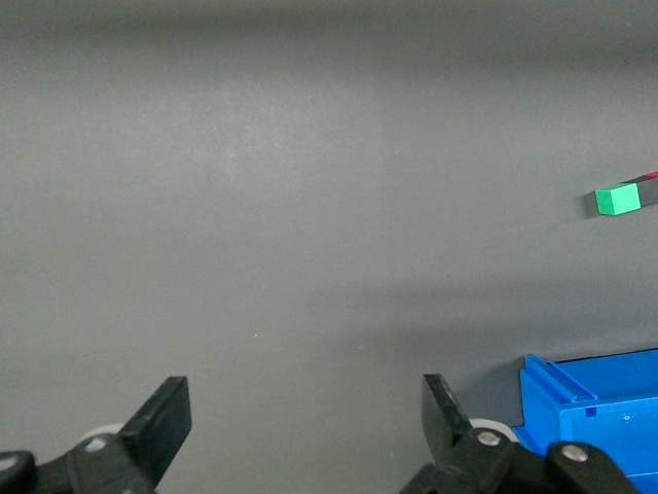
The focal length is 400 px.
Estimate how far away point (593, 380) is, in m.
0.527
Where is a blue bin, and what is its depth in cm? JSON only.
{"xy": [599, 400], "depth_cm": 46.1}
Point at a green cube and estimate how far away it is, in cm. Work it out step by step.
Pixel: (618, 200)
Endpoints: (615, 185), (621, 213)
Size in pixels = sqrt((621 - 615)**2 + (213 - 185)**2) = 29 px
Physical size ~ 3.9 cm
Depth = focal length * physical size / size in pixels = 400 * 3.9 / 29 = 53.8 cm
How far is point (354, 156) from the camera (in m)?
0.560
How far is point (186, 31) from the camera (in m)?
0.538
